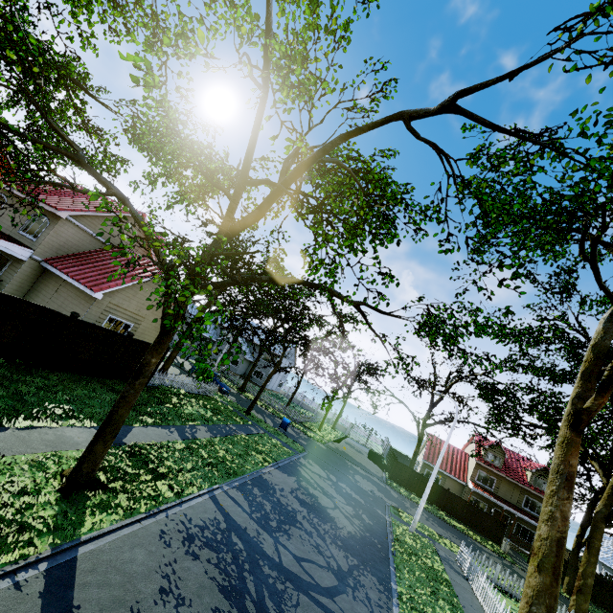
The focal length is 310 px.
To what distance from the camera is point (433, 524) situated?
24141mm

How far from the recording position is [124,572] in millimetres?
5961

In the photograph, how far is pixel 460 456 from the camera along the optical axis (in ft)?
130

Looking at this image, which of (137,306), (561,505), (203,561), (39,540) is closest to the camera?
(39,540)

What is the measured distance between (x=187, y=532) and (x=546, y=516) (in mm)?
15738

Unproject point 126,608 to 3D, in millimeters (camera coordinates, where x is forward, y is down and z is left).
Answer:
(5312, 5238, 3113)

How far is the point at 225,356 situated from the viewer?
4.20 meters

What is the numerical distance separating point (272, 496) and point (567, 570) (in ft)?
99.4

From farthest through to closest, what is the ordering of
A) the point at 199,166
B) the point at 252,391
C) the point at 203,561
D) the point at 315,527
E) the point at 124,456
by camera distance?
1. the point at 252,391
2. the point at 315,527
3. the point at 124,456
4. the point at 199,166
5. the point at 203,561

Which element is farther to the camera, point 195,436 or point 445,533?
point 445,533

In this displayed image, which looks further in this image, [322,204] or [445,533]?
[445,533]

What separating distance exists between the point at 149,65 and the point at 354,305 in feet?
22.4

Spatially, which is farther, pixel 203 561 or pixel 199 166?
pixel 199 166

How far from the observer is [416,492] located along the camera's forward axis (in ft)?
108

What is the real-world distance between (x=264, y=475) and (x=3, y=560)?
1118cm

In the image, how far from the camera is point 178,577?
652 centimetres

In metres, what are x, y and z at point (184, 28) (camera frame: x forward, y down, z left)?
(14.79, -13.43, 5.89)

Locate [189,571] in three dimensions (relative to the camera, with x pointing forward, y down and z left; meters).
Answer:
(6.82, 5.89, 2.61)

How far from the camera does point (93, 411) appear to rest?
11156 mm

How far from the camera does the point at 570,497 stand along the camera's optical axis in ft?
45.8

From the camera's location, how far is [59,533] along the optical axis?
19.2 feet

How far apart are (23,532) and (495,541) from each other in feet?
128

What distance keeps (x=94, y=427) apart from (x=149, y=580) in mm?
6037
